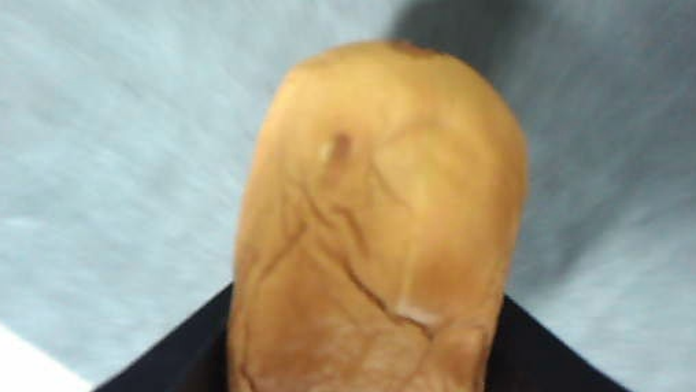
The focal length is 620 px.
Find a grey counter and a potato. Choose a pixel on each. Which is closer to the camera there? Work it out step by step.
Grey counter: at (67, 29), depth ≈ 17.0 cm
Potato: at (374, 250), depth ≈ 9.1 cm
Depths: 9.1 < 17.0
Answer: potato
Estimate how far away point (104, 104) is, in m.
0.17
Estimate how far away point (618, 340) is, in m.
0.16
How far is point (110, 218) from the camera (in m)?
0.19
